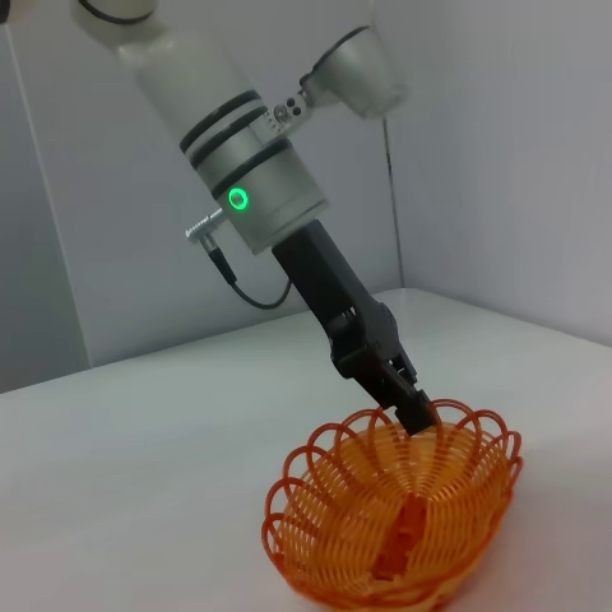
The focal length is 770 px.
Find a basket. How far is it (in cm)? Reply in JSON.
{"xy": [389, 517], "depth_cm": 42.9}
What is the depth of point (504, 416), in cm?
55.4
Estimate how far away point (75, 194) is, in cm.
82.3
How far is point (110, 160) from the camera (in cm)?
82.5
